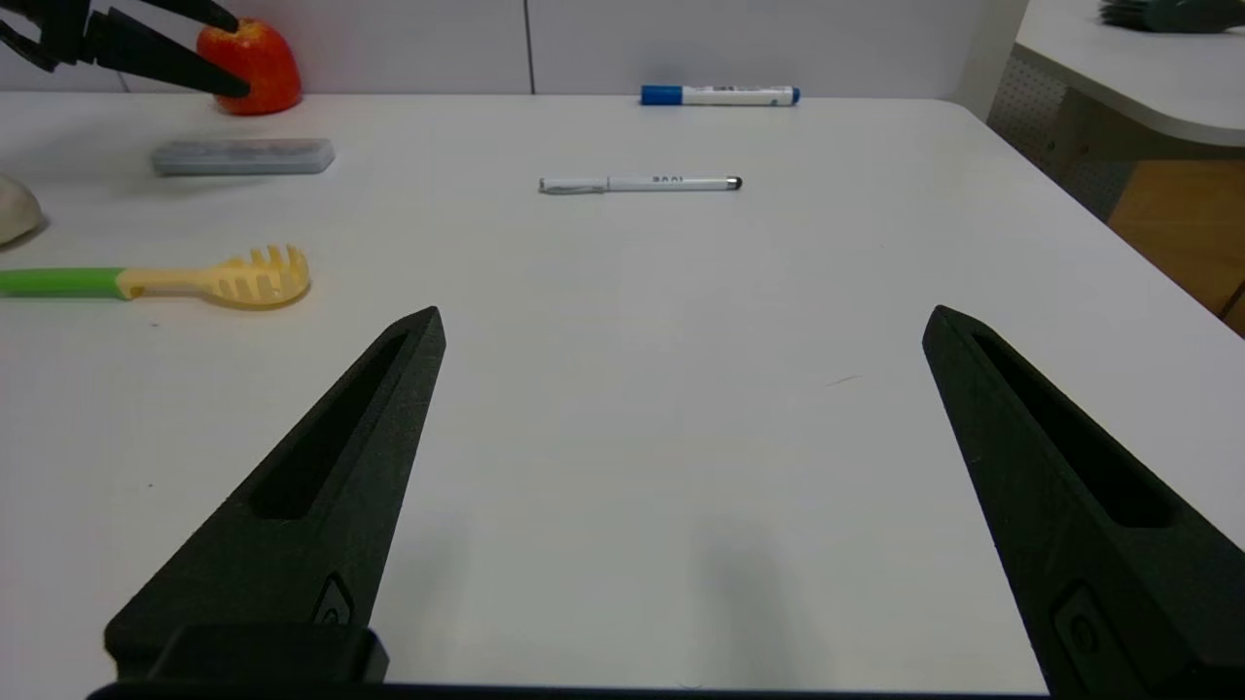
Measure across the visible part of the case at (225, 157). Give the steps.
True size ≈ 12.9 cm
Endpoints: (150, 158), (335, 156)
Apparent size = √((335 - 150)² + (158 - 156)²) = 185 px
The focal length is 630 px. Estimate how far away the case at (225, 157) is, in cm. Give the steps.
Depth = focal length · true size / apparent size = 630 · 12.9 / 185 = 43.9 cm
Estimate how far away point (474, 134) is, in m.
0.523
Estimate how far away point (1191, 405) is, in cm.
26.7
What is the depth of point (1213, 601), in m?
0.063
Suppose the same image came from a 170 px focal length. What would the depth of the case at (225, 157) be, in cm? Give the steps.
Depth = focal length · true size / apparent size = 170 · 12.9 / 185 = 11.9 cm
